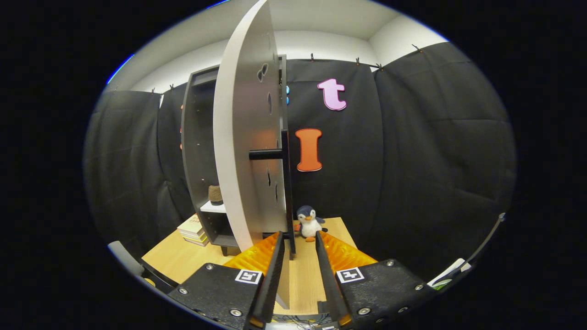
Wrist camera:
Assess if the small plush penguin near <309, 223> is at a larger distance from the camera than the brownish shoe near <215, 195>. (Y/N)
Y
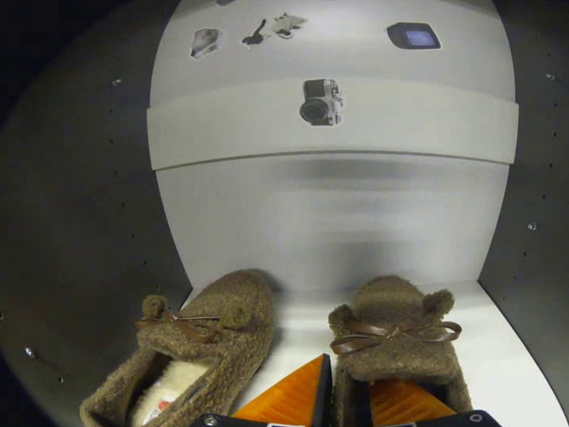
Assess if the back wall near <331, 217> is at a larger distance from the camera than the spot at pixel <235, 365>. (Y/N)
Y
